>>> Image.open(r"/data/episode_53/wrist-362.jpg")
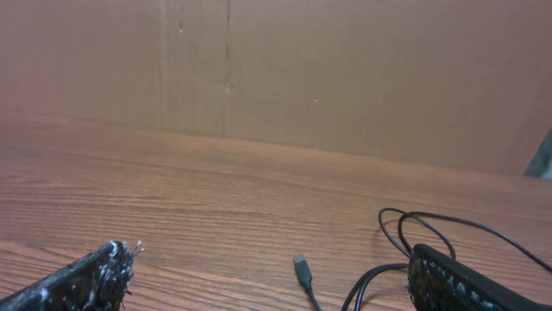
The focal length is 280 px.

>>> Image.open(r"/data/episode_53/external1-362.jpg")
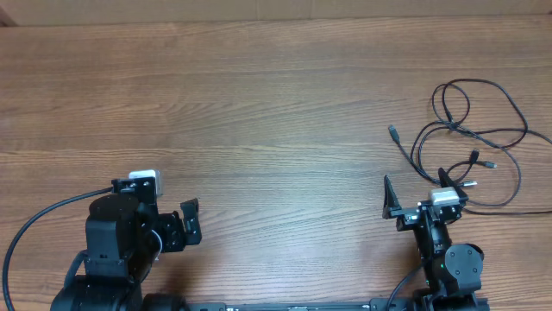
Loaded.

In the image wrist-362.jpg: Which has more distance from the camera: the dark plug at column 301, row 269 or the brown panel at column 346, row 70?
The brown panel.
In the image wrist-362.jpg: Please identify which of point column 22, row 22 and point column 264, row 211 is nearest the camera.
Point column 264, row 211.
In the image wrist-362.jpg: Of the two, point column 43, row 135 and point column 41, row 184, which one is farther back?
Point column 43, row 135.
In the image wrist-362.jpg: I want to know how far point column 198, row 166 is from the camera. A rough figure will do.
51 centimetres.
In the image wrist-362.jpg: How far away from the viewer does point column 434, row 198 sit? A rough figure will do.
48 centimetres.
